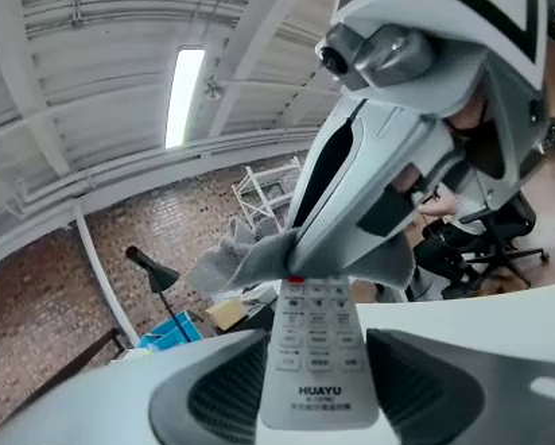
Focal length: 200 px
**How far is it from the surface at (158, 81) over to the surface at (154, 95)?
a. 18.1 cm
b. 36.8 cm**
a

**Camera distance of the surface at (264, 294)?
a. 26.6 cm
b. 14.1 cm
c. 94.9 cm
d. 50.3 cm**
c

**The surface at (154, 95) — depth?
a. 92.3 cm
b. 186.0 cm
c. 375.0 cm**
b

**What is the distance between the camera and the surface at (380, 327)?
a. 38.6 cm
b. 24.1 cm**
a

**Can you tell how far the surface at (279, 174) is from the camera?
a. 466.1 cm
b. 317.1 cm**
b

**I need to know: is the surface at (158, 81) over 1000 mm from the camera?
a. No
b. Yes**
b

